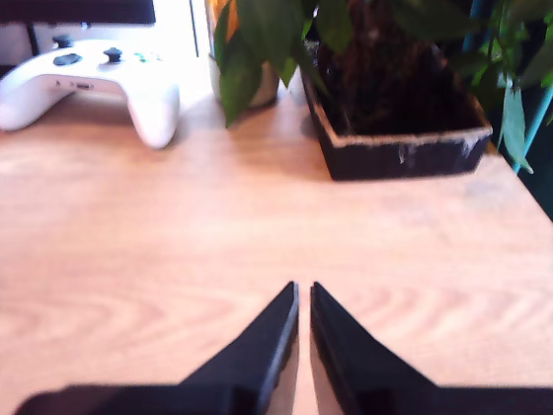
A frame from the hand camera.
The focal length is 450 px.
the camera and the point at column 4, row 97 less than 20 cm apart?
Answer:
No
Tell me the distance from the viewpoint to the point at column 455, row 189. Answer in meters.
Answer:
0.328 m
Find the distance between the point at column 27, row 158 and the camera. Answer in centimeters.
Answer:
36.0 cm
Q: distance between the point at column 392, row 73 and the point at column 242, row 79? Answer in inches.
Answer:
4.8 in
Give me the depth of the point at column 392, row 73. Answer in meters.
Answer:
0.351 m
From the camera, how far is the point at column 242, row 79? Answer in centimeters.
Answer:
37.0 cm
